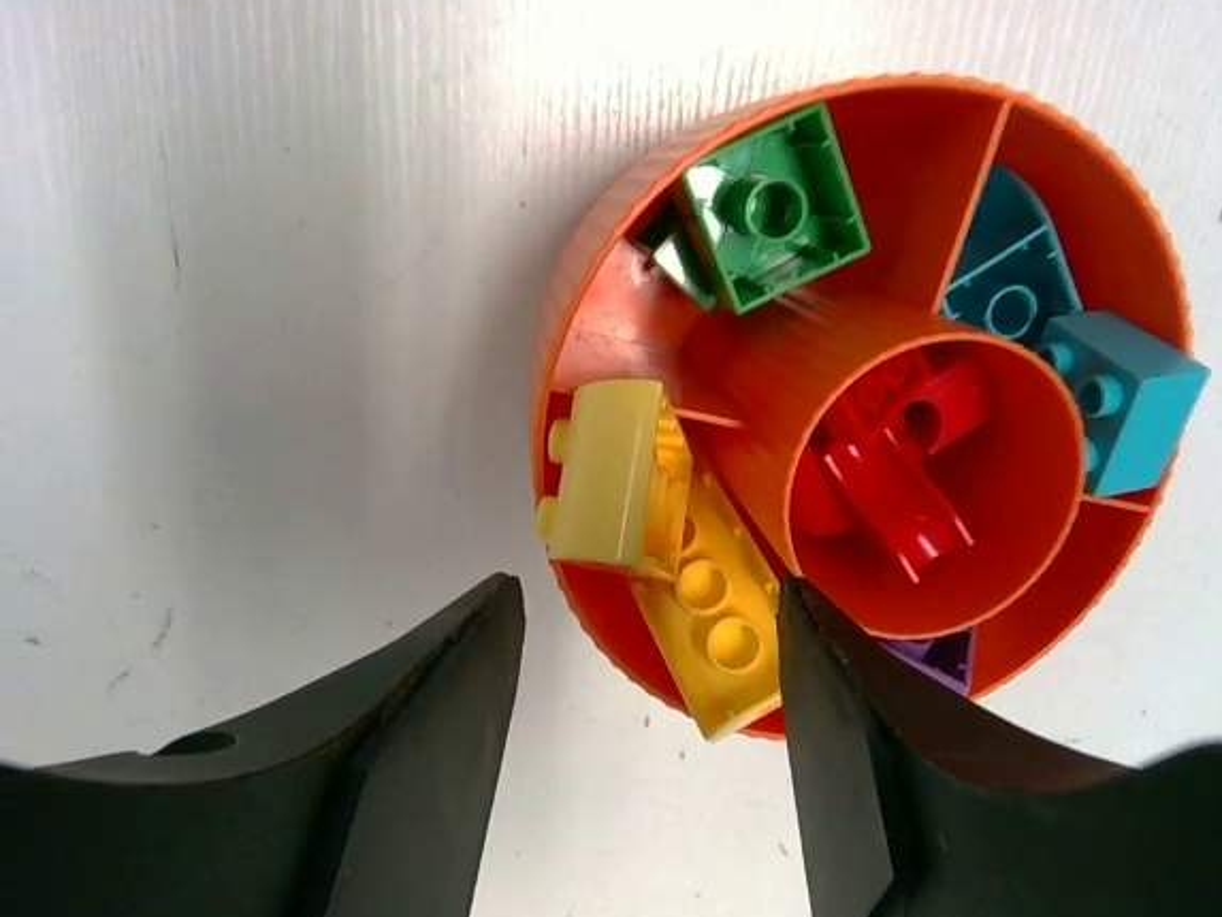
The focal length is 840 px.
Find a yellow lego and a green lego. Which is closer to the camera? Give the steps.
Yellow lego: at (619, 508), depth: about 14.3 cm
Green lego: at (775, 220), depth: about 17.2 cm
Compare the depths: 14.3 < 17.2
Answer: yellow lego
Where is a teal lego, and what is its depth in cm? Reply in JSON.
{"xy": [1135, 387], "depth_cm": 17.8}
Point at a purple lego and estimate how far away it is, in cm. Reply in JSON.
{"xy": [941, 657], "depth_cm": 18.8}
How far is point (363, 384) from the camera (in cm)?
24.4
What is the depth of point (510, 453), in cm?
26.1
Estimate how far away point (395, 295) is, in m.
0.237
